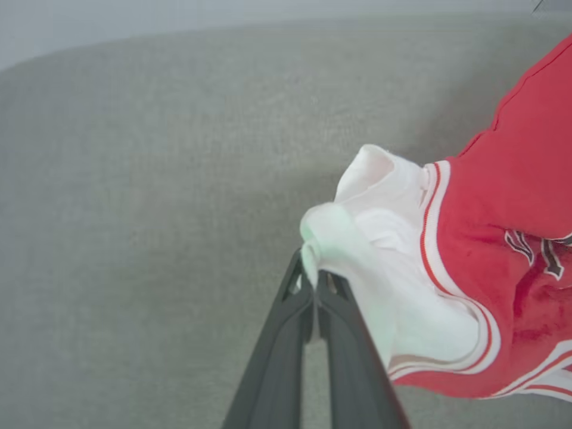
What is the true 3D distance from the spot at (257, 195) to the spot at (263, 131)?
6.4cm
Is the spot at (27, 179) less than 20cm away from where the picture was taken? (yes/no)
no
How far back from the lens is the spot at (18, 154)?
29.3cm
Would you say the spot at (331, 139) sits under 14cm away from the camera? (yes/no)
no
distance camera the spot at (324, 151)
26.5cm
